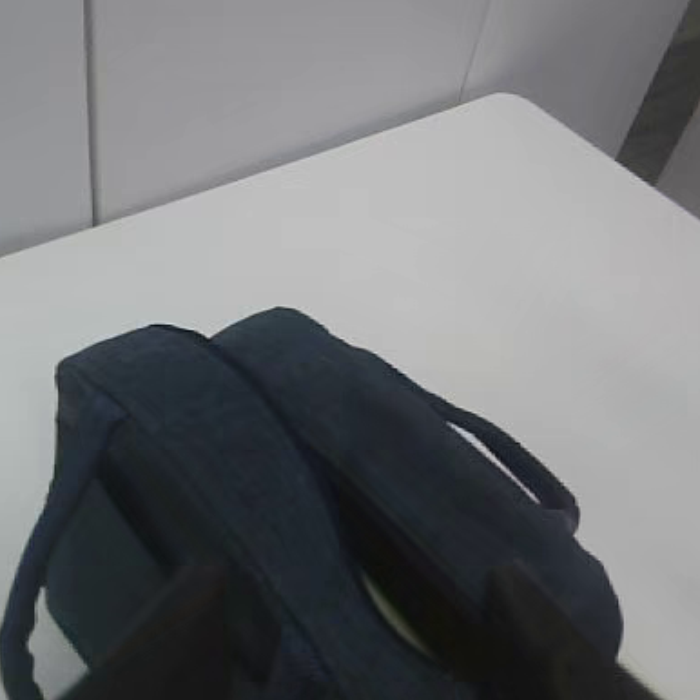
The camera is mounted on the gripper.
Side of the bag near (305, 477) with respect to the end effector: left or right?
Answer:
left
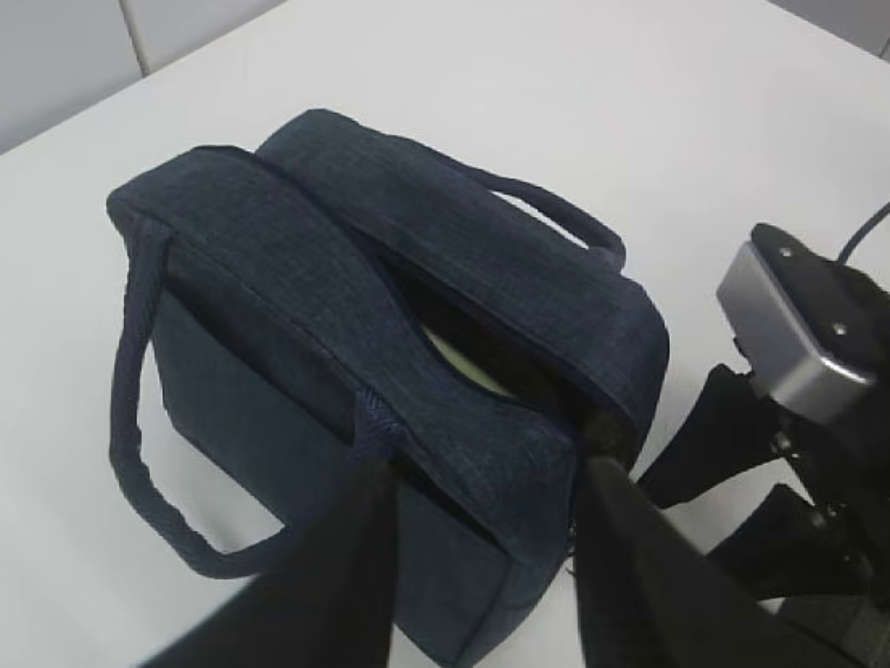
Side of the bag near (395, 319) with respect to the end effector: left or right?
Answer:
left
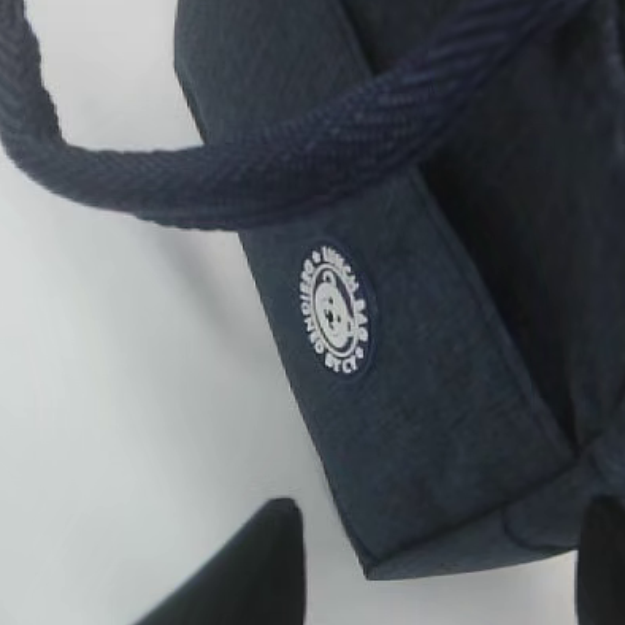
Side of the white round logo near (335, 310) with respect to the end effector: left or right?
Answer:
left
